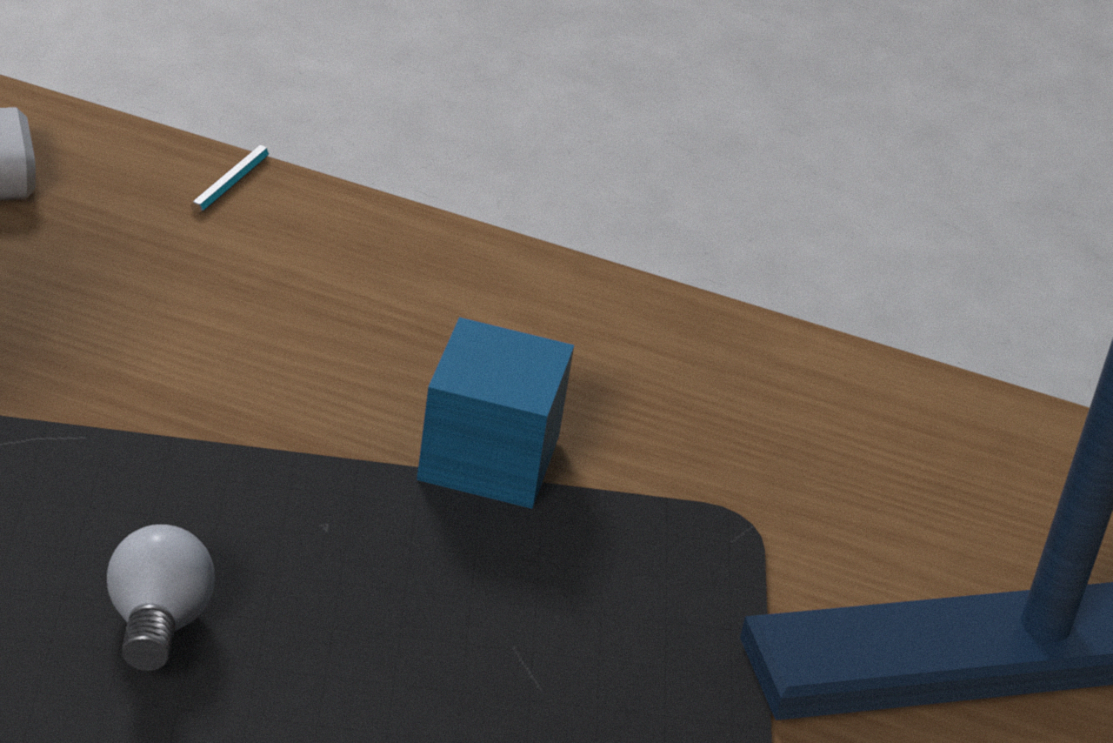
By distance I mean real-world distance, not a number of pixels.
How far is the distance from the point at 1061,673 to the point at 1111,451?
70mm

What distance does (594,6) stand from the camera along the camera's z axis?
220.2 centimetres

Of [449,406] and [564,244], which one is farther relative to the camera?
[564,244]

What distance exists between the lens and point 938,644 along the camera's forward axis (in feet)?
2.22

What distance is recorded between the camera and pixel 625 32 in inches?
85.62

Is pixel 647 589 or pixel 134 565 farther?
pixel 647 589

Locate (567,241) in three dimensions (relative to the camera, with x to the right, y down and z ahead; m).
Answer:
(0.008, -0.097, 1.927)

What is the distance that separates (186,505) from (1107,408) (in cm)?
24.5

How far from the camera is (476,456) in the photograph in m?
0.71

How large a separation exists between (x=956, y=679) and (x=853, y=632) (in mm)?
29

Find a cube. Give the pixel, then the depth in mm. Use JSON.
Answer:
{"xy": [494, 412], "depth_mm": 701}

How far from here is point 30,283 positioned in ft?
2.53

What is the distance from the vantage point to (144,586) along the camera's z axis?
64.4 centimetres

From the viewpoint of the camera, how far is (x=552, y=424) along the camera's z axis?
71.6 centimetres

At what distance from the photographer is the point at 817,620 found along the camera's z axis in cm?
67.9

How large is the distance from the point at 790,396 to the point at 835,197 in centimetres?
126.0

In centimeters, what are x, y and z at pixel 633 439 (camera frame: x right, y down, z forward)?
(2.2, 2.0, 75.0)

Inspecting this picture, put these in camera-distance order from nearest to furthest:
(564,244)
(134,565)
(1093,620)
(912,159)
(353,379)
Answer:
(134,565) → (1093,620) → (353,379) → (564,244) → (912,159)
